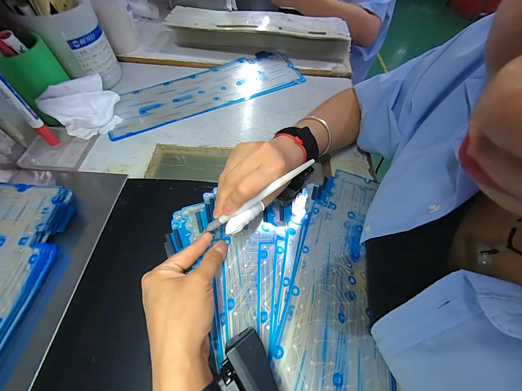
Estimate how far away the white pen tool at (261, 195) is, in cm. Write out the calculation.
Edges: (206, 231), (315, 160)
Physical size across the line of sight ≈ 12.6 cm
Size in pixels = sqrt((315 - 206)^2 + (231 - 160)^2) = 130 px
Focal length ≈ 230 px
Depth = focal length * physical size / size in pixels = 230 * 12.6 / 130 = 22.3 cm
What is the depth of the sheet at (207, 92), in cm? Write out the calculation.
Edges: (107, 133), (300, 73)
Physical size across the line of sight ≈ 42.7 cm
Size in pixels = sqrt((300 - 107)^2 + (133 - 73)^2) = 202 px
Depth = focal length * physical size / size in pixels = 230 * 42.7 / 202 = 48.6 cm
